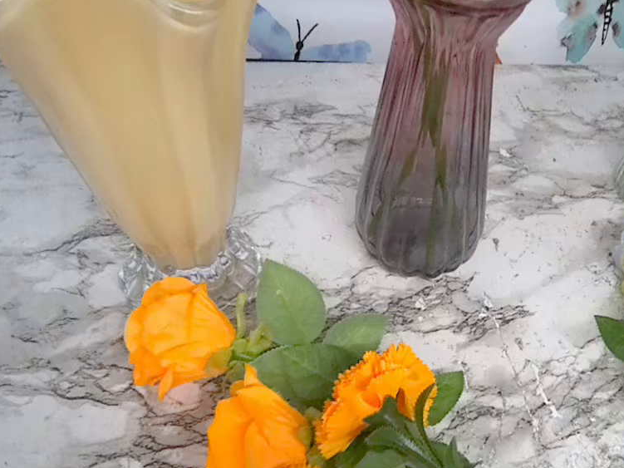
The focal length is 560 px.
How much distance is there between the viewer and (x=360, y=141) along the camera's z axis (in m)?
0.544

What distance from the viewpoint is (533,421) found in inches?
13.98

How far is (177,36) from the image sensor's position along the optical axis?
0.259m

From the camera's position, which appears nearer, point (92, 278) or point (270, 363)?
point (270, 363)

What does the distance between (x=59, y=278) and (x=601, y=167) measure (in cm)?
46.8

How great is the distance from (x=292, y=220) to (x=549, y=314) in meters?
0.220

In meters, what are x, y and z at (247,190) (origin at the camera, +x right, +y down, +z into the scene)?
(-0.046, -0.031, 0.505)

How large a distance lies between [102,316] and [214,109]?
0.181 metres

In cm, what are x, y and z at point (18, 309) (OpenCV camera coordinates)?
(-17.9, 5.0, 43.2)

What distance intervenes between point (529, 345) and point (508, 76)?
1.110 ft

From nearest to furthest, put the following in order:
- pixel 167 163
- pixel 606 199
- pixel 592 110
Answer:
pixel 167 163, pixel 606 199, pixel 592 110

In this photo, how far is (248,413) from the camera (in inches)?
12.52

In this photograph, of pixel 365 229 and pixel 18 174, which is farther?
pixel 18 174

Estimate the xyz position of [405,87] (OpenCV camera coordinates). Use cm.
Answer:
(5.9, -8.3, 35.4)

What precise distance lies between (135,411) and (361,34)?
1.417 ft

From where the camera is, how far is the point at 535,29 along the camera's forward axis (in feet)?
2.080

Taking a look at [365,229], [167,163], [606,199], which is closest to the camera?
[167,163]

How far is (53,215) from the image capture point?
0.484 m

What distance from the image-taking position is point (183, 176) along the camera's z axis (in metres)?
0.334

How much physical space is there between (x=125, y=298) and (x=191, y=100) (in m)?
0.182

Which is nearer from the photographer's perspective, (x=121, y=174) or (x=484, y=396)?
(x=121, y=174)

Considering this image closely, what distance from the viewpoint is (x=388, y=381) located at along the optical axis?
302mm

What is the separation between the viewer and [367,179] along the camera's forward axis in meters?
0.421
